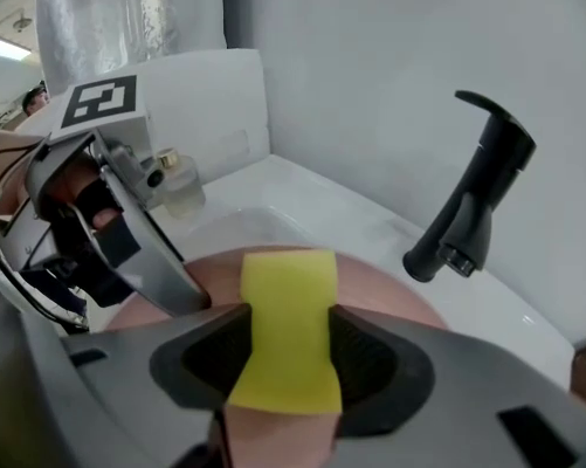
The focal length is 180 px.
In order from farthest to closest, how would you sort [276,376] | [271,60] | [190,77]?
[271,60]
[190,77]
[276,376]

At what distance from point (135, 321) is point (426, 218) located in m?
0.358

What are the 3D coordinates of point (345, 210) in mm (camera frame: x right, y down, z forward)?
(80, -36, 261)

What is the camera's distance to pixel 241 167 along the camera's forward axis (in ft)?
1.192

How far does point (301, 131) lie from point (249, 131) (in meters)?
0.110

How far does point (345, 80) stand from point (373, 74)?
0.048 m

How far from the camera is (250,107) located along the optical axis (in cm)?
30.1

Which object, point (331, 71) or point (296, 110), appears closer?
point (331, 71)

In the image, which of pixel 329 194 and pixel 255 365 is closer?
pixel 255 365

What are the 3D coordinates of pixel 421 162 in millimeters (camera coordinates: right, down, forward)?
(182, -98, 205)

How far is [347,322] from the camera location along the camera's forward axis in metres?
0.076

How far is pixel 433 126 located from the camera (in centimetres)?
17.0

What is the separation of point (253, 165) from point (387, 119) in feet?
0.876

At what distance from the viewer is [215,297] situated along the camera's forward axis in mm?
119

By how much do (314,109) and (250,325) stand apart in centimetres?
33.7

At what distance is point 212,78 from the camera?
0.757 ft

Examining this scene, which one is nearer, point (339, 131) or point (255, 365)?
point (255, 365)

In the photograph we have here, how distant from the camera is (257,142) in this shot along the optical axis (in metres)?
0.355

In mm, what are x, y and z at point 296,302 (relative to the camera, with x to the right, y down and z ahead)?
(2, 40, 99)

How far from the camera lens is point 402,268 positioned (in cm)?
19.9

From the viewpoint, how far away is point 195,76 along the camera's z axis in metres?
0.213

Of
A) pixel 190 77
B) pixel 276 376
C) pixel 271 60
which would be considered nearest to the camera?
pixel 276 376

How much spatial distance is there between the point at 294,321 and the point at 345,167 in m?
0.285
